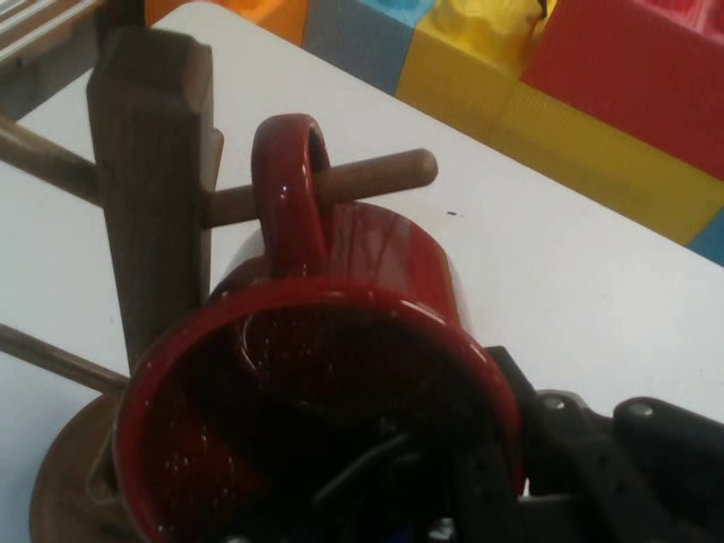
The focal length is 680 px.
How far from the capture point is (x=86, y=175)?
6.20 inches

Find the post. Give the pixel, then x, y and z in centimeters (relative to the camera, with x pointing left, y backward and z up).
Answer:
(146, 192), at (4.8, -15.2, 1.7)

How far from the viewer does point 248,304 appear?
0.418 ft

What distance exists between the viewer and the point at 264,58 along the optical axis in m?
0.64

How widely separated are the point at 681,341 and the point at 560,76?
0.43 metres

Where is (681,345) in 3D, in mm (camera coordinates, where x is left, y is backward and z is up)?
(-250, -543, -59)

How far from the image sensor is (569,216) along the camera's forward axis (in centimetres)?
60.0

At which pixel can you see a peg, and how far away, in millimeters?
[386, 175], 163 millimeters

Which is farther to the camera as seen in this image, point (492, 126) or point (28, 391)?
point (492, 126)

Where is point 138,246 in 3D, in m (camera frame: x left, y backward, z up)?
(0.054, -0.165, 0.006)

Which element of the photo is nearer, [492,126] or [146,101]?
[146,101]

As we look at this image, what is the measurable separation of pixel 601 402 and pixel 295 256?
0.42m

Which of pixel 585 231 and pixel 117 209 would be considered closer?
pixel 117 209

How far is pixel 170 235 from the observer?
0.16 m

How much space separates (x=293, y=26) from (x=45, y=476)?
75.3 cm

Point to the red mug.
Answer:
(373, 272)

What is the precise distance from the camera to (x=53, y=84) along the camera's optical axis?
787mm

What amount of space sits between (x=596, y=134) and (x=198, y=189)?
2.712ft

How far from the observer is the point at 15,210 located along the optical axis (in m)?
0.48

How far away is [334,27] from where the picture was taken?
980 millimetres
